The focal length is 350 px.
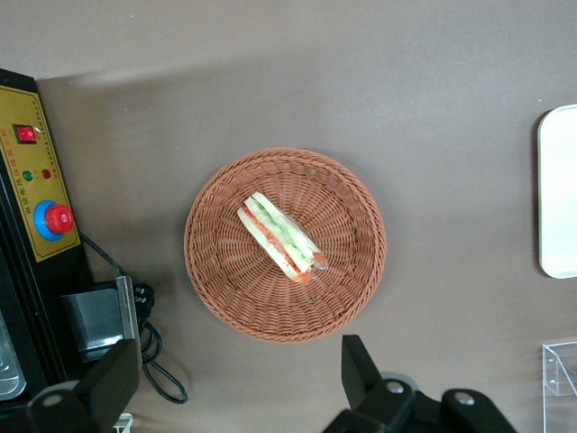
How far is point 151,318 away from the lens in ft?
1.963

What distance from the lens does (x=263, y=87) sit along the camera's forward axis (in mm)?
520

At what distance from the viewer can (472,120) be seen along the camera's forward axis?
0.521m

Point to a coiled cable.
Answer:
(160, 373)

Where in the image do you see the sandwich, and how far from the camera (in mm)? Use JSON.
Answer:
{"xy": [280, 236], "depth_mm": 463}

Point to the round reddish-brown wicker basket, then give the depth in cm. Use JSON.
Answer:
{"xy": [217, 289], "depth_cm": 54.5}

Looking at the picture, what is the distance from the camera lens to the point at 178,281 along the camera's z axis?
584 mm

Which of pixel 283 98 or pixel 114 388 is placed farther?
pixel 283 98

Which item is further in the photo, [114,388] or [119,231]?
[119,231]

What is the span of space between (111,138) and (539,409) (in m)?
0.855

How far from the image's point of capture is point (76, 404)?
103 mm

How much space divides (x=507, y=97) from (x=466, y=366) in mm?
443

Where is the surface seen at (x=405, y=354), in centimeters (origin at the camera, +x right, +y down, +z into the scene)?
(19.7, 23.0, 60.0)

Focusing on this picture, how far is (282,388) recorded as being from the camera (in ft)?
2.033

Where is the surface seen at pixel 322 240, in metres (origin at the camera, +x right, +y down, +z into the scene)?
(0.049, 0.030, 0.546)

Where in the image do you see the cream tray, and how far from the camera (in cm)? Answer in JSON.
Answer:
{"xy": [559, 203], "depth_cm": 53.9}

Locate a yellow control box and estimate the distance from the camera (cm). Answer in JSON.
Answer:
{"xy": [36, 172], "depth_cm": 48.4}

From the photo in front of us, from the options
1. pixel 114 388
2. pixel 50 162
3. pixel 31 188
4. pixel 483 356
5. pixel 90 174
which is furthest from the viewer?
pixel 483 356

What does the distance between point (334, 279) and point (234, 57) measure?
37.1 centimetres

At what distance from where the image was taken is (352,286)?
0.542 metres

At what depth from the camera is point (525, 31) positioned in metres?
0.495

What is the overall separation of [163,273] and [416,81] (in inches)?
19.64
